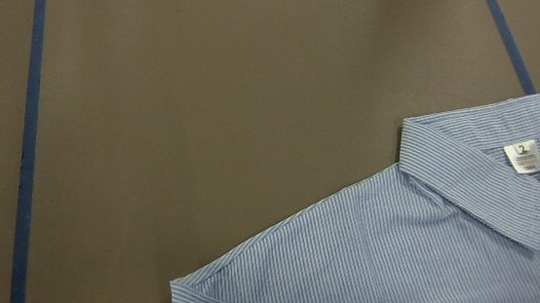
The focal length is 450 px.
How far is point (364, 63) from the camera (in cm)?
37.6
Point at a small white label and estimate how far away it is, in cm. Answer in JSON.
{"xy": [522, 154], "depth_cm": 34.5}
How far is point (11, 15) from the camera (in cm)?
39.0
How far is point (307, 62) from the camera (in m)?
0.375
